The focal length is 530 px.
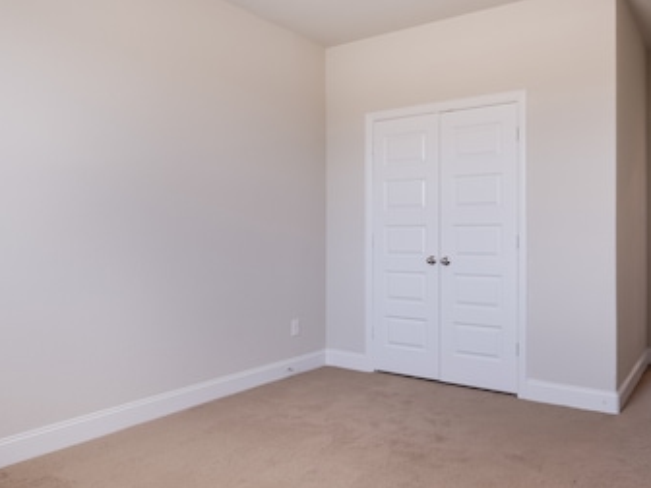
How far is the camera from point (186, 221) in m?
3.72

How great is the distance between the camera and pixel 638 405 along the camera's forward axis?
3251 mm

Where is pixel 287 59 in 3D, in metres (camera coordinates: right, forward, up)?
(-0.26, 4.46, 1.50)

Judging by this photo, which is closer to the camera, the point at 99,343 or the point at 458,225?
the point at 99,343

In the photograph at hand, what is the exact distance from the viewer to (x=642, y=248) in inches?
160

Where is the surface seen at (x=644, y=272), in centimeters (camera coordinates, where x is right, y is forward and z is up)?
(275, 414, -24)

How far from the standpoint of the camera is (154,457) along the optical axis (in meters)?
2.90

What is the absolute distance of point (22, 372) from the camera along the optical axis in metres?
3.00

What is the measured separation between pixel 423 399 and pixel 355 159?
6.93 feet

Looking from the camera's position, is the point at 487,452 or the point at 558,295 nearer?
the point at 487,452

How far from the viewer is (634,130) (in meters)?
3.72

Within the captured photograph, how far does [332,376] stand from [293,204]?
1.46 metres

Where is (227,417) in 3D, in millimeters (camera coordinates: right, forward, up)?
(-588, 3479, -1106)

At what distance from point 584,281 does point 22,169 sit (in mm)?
3318

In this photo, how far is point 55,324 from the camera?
10.2 ft

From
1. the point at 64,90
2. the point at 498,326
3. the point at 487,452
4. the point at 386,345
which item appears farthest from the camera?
the point at 386,345

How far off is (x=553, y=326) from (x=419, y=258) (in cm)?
121

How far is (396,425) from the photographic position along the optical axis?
10.4 feet

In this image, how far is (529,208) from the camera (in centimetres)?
358

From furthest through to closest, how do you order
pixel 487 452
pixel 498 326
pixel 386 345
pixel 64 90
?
pixel 386 345
pixel 498 326
pixel 64 90
pixel 487 452

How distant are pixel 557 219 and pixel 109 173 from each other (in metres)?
2.83

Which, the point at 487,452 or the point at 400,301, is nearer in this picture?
the point at 487,452

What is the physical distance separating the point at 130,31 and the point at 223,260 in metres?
1.54
